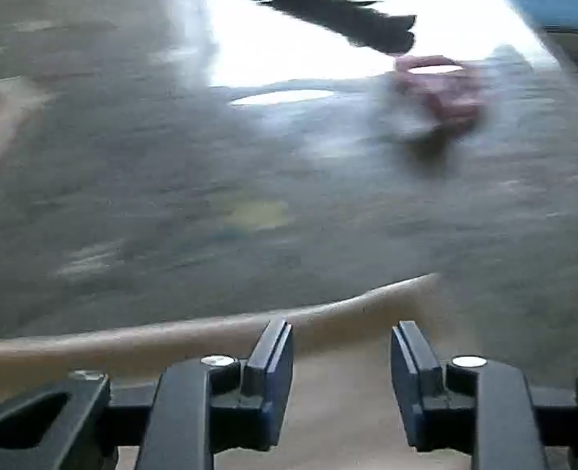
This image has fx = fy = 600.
depth from camera for the trouser leg at (147, 342)
(Unit: metres) Leave out the unit.
0.195
Please tell me the depth of the point at (71, 283) as seen from the camera. (Unit: metres) Leave out the unit.
0.225
What's the camera depth reading for the point at (54, 236) in metres? Leave out the unit.
0.243
How far into the scene is the point at (209, 308), counting from the camera in metres? Leave out the unit.
0.215
Give me the depth of the point at (451, 263). (Unit: metres) Leave out the unit.
0.223
what is distance of the point at (187, 439) to the camera
(Unit: metres) Leave out the unit.
0.073
